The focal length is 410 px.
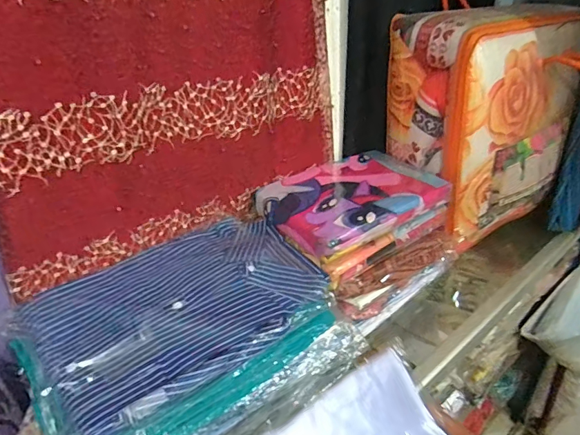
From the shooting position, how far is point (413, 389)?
41.6 centimetres

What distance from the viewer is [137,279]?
0.605 meters

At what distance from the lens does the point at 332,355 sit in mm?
566

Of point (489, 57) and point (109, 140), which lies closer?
point (109, 140)

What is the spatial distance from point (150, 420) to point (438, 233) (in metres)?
0.554

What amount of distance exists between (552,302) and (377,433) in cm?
88.0

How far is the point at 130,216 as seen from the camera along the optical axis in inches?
24.54

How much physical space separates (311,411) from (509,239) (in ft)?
2.452

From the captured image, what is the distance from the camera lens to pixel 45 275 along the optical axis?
58.2 cm

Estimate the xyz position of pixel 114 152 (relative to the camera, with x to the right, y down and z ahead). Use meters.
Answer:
(-0.213, -0.082, 0.568)

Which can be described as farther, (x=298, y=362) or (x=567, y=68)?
(x=567, y=68)

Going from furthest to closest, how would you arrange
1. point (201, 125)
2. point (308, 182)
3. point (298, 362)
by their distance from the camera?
point (308, 182) > point (201, 125) > point (298, 362)

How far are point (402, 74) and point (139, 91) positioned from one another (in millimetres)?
453

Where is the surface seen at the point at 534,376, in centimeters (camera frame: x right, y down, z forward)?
(91.1, 59.5, 140.6)

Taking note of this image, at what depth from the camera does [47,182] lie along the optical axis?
532mm

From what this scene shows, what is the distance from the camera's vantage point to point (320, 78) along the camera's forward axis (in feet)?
2.317

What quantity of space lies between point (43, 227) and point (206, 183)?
8.16 inches

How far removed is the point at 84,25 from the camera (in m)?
0.497

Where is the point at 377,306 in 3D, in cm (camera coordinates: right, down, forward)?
(14.9, 15.0, 67.8)

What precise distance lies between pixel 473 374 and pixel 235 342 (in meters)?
0.740

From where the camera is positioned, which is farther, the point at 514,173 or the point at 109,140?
the point at 514,173

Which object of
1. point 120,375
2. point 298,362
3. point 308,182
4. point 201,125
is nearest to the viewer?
point 120,375

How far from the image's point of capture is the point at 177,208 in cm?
66.6
